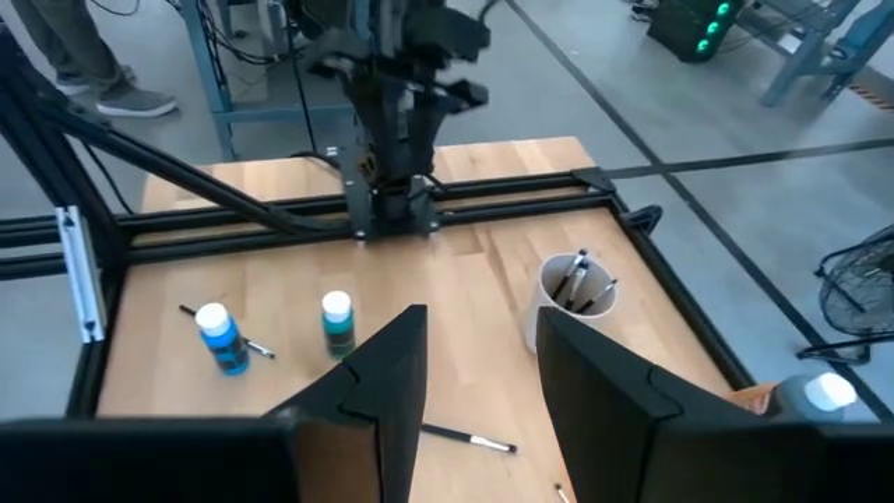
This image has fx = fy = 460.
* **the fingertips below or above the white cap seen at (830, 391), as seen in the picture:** above
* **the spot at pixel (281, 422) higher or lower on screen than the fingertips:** lower
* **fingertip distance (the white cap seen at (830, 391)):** 44.4 cm
